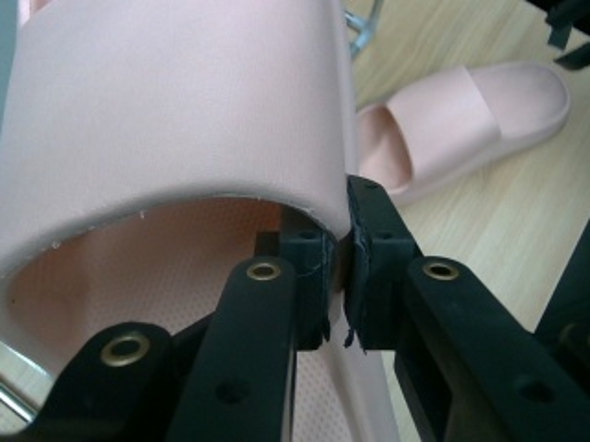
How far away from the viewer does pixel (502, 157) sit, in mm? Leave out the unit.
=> 403
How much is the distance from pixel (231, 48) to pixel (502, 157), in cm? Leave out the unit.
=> 38.3
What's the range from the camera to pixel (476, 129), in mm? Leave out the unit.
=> 325
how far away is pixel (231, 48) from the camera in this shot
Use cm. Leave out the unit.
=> 9.6
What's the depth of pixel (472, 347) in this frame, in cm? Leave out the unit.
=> 5.8
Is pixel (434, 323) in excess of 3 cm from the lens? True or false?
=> True.
